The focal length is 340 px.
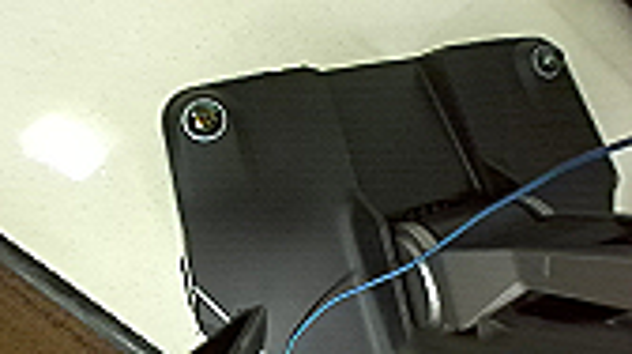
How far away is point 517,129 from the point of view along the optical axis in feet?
1.70

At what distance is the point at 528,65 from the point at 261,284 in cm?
52.6

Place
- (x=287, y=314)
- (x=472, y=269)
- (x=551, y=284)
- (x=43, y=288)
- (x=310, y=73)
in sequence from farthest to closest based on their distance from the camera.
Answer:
(x=43, y=288)
(x=310, y=73)
(x=287, y=314)
(x=472, y=269)
(x=551, y=284)

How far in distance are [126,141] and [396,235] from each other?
57.4 cm

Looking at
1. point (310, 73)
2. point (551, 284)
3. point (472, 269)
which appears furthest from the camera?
point (310, 73)

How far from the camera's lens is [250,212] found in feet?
1.38

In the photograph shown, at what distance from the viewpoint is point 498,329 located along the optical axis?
249 mm

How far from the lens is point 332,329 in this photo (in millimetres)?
391

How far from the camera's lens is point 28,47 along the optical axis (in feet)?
2.19

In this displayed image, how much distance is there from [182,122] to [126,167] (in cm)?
33.2

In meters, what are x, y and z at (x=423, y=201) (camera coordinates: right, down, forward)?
(0.151, 0.034, 0.482)

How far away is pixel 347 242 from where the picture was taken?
41.7 cm

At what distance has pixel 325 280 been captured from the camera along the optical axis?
1.328ft

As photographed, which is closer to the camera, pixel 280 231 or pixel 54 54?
pixel 280 231

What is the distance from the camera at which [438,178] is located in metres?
0.50

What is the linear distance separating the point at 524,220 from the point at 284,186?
0.907 ft

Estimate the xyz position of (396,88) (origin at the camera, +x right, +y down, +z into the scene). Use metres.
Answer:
(0.129, -0.141, 0.542)

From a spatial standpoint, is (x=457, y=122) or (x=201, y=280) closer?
(x=201, y=280)

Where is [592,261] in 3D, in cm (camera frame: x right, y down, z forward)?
(17.9, 5.4, 22.1)

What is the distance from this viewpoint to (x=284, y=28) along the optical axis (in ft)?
2.55

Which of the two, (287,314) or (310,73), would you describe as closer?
(287,314)

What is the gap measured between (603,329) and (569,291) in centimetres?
2.7

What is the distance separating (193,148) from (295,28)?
1.589ft
